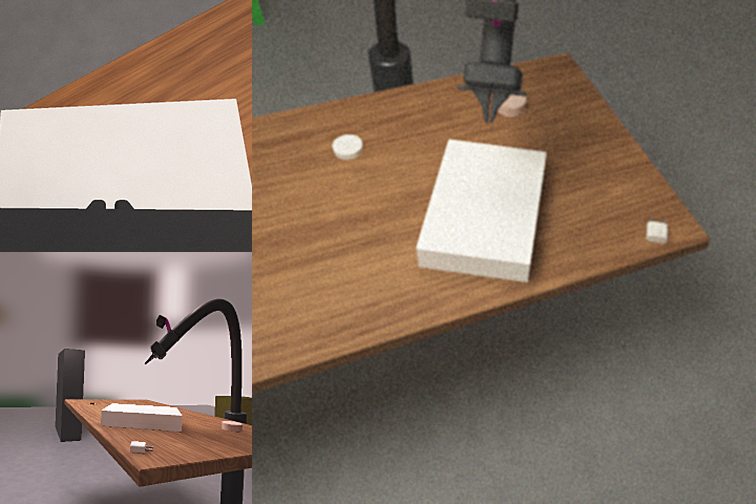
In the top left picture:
What's the z-distance of the spot at pixel (237,14) from the camera? Report lengths in metres. It's 0.434 metres away.
Distance of the box near (124,157) from the lens? Report lengths in metres. Maybe 0.314 metres.
Which one is more distant from the lens: the spot at pixel (81,10) or the spot at pixel (192,157)? The spot at pixel (81,10).
What's the camera depth reading for the spot at pixel (248,62)? Report lengths in metres. The camera is 0.409 metres from the spot at pixel (248,62).
From the camera's point of view, is the spot at pixel (50,15) or the spot at pixel (225,176) farther away? That would be the spot at pixel (50,15).
